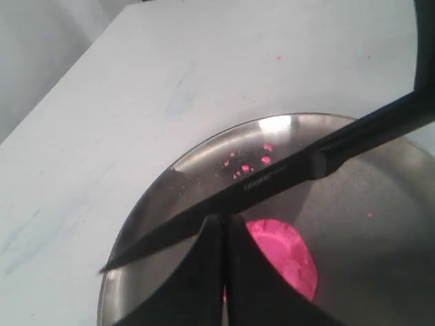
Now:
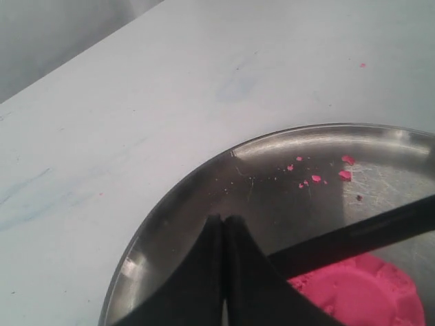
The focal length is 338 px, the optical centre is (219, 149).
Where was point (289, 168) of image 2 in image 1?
[225, 163]
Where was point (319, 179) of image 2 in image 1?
[247, 167]
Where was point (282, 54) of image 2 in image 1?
[215, 60]
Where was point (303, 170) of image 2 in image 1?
[236, 163]
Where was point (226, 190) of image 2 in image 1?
[180, 194]
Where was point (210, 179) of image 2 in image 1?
[166, 187]
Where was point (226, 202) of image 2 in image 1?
[181, 203]
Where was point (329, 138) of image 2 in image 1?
[252, 132]
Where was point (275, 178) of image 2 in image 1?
[216, 174]
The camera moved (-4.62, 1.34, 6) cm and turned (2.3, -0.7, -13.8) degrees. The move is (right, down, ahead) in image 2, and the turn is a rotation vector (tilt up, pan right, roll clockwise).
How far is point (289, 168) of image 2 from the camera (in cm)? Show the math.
Same point in image 1: (225, 163)
Lens distortion: small
With the camera's turn undone = (225, 163) rotated by (-2.3, 0.7, 13.8) degrees = (224, 178)
Parallax in x = 224 − 289 = -65 px
Pixels from centre = 224 − 219 = 5 px
Depth = (focal length × move right − pixels from centre × move ahead) / parallax = (338 × (-4.62) − 5 × 6) / (-65) = (-1561.56 − 30) / (-65) = -1591.56 / (-65) = 24.5 cm
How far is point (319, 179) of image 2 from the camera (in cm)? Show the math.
Same point in image 1: (247, 167)
Lens distortion: small
With the camera's turn undone = (247, 167) rotated by (-2.3, 0.7, 13.8) degrees = (244, 187)
Parallax in x = 244 − 319 = -75 px
Pixels from centre = 244 − 219 = 25 px
Depth = (focal length × move right − pixels from centre × move ahead) / parallax = (338 × (-4.62) − 25 × 6) / (-75) = (-1561.56 − 150) / (-75) = -1711.56 / (-75) = 22.8 cm
